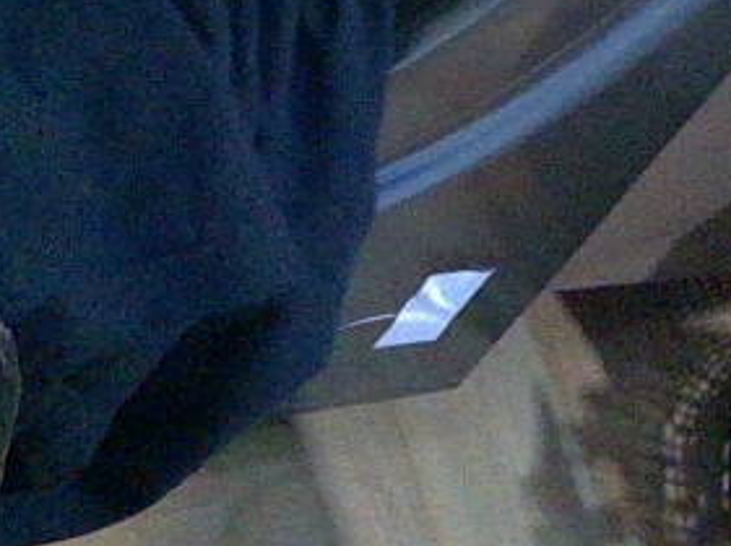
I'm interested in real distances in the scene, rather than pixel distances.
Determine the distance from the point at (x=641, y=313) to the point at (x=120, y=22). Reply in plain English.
Best guess: 63.7 centimeters.
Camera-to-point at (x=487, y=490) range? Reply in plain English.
Around 73.1 centimeters.
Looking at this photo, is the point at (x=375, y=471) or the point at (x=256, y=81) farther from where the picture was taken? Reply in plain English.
The point at (x=375, y=471) is farther.
